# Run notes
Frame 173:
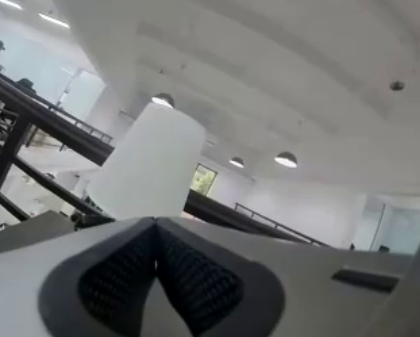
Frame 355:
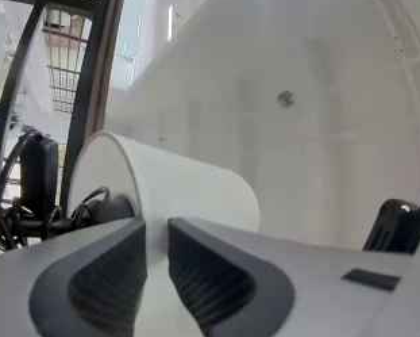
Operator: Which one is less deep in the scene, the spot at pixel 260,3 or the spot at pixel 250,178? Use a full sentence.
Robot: In the comparison between the spot at pixel 260,3 and the spot at pixel 250,178, the closer to the camera is the spot at pixel 260,3.
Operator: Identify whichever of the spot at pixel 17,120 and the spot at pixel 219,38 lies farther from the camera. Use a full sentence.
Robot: Comparing the spot at pixel 219,38 and the spot at pixel 17,120, the more distant object is the spot at pixel 17,120.
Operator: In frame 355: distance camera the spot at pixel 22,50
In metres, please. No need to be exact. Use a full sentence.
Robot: The spot at pixel 22,50 is at a depth of 0.3 m.
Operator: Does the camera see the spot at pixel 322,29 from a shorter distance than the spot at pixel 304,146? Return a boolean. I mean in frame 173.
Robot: True
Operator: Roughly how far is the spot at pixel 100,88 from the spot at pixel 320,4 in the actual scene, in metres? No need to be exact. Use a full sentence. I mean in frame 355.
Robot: The Euclidean distance from the spot at pixel 100,88 to the spot at pixel 320,4 measures 2.5 m.
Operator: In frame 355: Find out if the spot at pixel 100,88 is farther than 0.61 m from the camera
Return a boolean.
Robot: False
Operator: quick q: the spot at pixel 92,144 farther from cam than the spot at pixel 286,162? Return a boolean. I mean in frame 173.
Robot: False
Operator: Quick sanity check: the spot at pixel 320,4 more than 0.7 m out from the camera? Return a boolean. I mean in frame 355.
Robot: True
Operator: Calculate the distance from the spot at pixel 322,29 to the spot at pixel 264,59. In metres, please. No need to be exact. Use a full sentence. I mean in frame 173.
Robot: The segment joining the spot at pixel 322,29 and the spot at pixel 264,59 has a length of 1.2 m.
